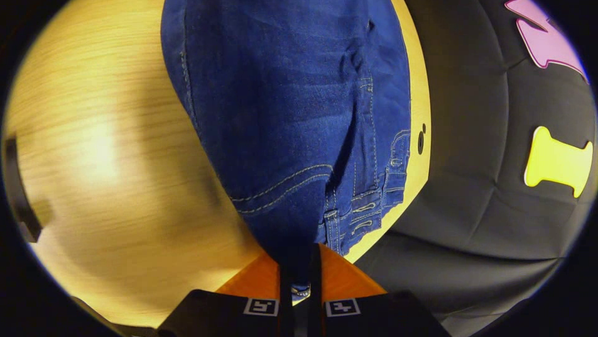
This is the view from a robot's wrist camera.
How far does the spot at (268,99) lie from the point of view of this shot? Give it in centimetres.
9.9
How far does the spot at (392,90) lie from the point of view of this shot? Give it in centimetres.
21.2
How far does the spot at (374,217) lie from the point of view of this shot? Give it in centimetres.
21.0
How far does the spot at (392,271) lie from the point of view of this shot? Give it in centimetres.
53.0
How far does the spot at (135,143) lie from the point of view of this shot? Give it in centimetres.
6.7
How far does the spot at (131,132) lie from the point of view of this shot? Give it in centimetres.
6.5
